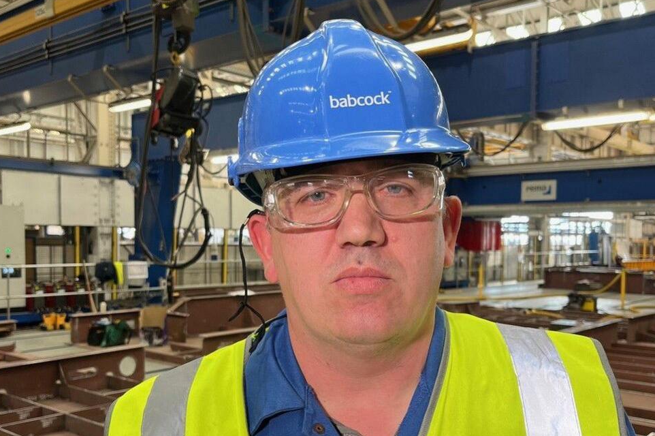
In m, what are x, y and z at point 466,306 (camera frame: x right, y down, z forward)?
(2.42, 1.54, 9.73)

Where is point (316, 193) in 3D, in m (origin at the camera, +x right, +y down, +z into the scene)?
(-0.02, -0.06, 1.29)

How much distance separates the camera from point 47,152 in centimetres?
2027

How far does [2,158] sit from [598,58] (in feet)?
33.5

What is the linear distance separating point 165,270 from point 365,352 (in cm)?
936

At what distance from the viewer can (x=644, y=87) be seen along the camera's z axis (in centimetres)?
494

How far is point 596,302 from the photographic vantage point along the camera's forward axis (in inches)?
445

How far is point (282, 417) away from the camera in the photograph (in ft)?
4.41

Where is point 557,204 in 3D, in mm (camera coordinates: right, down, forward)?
(4041, -233, 9827)

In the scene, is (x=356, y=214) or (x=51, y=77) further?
(x=51, y=77)

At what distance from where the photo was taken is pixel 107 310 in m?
10.3

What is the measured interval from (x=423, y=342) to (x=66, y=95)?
7067 millimetres

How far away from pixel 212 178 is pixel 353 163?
65.8 ft

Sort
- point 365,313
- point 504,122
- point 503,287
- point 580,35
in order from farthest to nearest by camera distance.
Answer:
point 503,287
point 504,122
point 580,35
point 365,313

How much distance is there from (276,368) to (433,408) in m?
0.40

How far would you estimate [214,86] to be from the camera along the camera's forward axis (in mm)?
18434

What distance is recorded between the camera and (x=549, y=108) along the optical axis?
548 centimetres

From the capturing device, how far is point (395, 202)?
1.26 metres

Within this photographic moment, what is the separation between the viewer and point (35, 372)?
15.9ft

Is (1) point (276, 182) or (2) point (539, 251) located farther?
(2) point (539, 251)

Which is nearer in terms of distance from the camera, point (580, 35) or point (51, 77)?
point (580, 35)

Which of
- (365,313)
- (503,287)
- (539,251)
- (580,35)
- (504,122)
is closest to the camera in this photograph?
(365,313)

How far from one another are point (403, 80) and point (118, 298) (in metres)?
10.5
